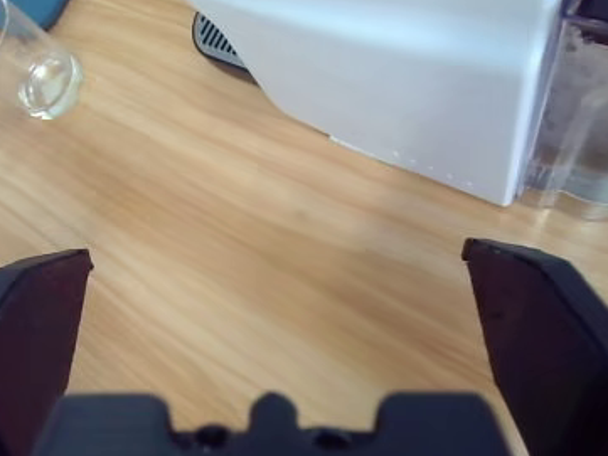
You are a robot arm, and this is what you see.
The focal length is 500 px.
Of the spot at (2, 84) and the spot at (487, 127), nearest the camera position is the spot at (487, 127).
Taking depth into account, the spot at (583, 211) and the spot at (389, 103) are 12cm apart.
The segment joining the spot at (204, 276) and the spot at (329, 93) has a length of 16cm.
From where the picture was taken, the spot at (329, 93) is about 29cm away.
Straight-line distance, the spot at (357, 238) to the spot at (487, 127): 12cm.
Checking the spot at (204, 276) against the spot at (583, 211), the one with less depth is the spot at (583, 211).
The picture puts the spot at (357, 238) at a depth of 33cm.
